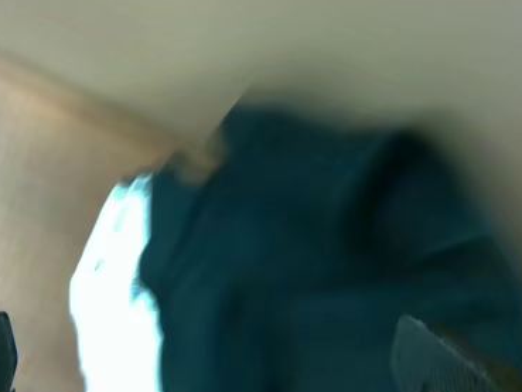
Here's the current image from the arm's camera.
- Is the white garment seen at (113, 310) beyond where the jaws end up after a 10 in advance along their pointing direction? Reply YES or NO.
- NO.
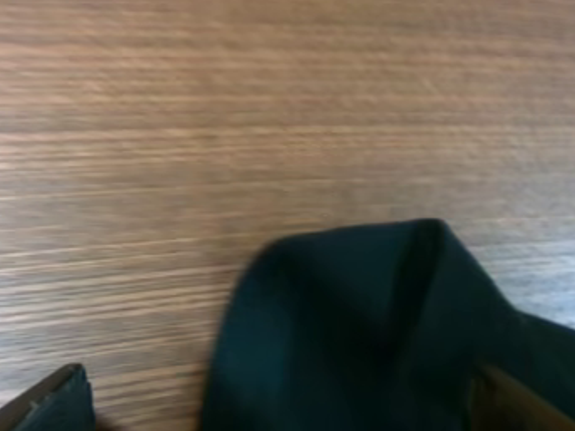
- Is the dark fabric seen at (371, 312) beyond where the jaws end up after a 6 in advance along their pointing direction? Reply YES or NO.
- NO.
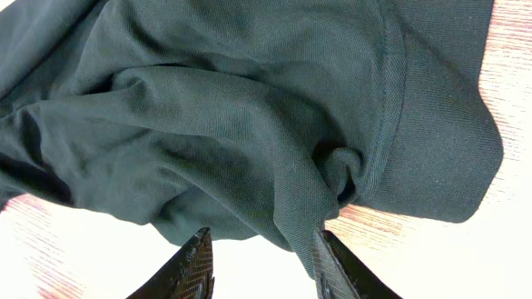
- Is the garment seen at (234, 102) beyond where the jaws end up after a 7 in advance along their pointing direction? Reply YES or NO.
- NO.
